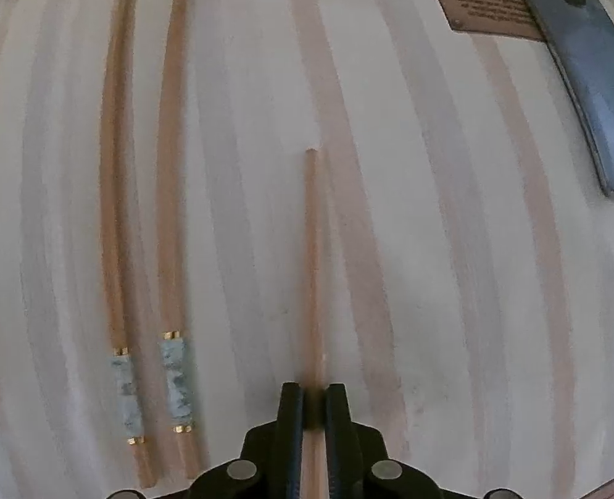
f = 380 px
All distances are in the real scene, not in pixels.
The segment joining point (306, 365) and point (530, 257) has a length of 3 inches.
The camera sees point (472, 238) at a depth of 4 inches.
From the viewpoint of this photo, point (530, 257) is 4 inches away.
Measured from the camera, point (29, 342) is 4 inches away.
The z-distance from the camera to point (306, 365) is 4 inches.
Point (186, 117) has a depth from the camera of 4 inches.
